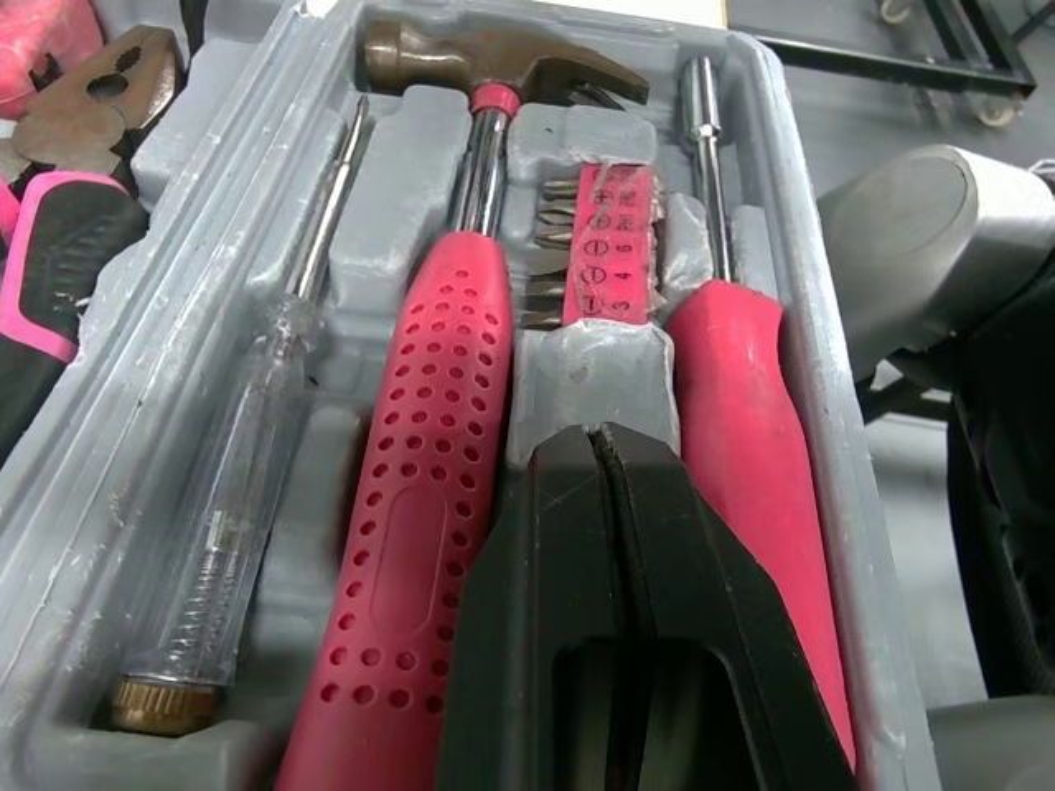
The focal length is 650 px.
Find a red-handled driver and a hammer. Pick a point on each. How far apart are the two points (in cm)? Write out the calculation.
Red-handled driver: pixel (745, 454), depth ≈ 10.4 cm
Hammer: pixel (368, 725), depth ≈ 7.7 cm
Offset across the image ≈ 6.2 cm
Depth offset = 10.4 - 7.7 = 2.7 cm
Straight-line distance = √(offset across the image² + depth offset²) = √(6.2² + 2.7²) = 6.8 cm
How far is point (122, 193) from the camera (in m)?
0.124
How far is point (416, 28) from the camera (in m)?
0.175
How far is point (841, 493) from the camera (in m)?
0.104
